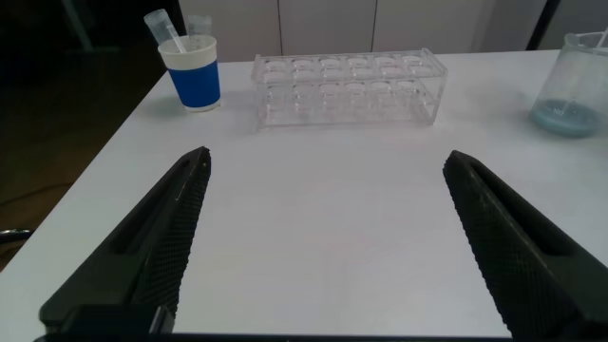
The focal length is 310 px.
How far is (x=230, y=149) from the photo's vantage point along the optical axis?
0.385 m

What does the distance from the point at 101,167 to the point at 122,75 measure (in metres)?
2.582

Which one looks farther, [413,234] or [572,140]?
[572,140]

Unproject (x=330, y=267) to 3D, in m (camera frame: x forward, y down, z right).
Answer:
(0.256, 0.081, 0.026)

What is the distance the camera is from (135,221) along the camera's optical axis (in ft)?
0.264

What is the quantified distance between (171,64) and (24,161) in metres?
1.891

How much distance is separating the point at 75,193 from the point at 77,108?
7.443ft

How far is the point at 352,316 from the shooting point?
22.5 centimetres

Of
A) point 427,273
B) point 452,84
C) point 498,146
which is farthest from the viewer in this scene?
point 452,84

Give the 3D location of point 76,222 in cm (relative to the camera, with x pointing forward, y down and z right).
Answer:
(30.4, 5.3, -22.2)

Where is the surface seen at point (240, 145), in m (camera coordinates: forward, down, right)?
(0.389, -0.031, -0.073)

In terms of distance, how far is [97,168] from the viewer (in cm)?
36.7

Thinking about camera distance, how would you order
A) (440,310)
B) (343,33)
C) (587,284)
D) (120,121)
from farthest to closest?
(120,121)
(343,33)
(440,310)
(587,284)

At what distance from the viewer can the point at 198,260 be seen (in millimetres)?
266

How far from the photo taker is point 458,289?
0.238 metres

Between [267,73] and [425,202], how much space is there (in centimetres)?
24.3

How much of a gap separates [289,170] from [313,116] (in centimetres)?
9.9

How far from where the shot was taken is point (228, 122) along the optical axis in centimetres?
43.3

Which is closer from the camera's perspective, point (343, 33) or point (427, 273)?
point (427, 273)

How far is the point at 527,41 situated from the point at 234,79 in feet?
4.080

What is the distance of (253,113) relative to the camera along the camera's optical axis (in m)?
0.449

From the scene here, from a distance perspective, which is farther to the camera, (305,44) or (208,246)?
(305,44)

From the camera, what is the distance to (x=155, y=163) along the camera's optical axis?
36.9 cm
